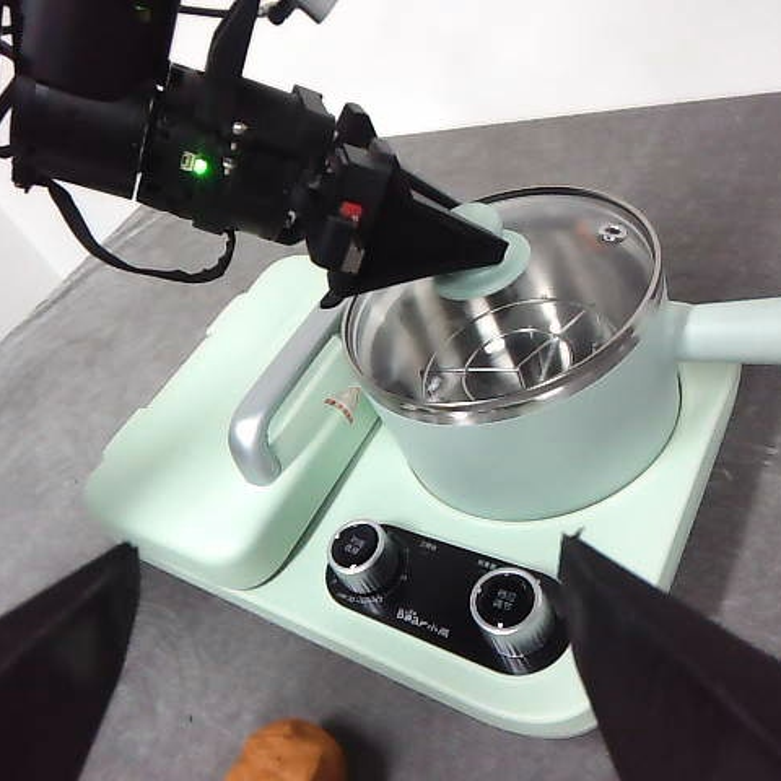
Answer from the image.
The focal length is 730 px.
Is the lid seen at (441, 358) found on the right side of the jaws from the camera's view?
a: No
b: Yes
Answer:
b
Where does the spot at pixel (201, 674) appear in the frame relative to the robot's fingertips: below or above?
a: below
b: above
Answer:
a
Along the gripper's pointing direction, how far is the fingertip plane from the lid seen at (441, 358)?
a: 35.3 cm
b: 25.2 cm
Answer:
b
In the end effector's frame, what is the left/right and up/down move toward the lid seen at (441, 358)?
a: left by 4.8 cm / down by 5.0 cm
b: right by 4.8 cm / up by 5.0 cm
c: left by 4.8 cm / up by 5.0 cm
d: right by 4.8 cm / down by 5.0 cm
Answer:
d
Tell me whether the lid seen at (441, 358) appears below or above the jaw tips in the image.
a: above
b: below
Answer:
a
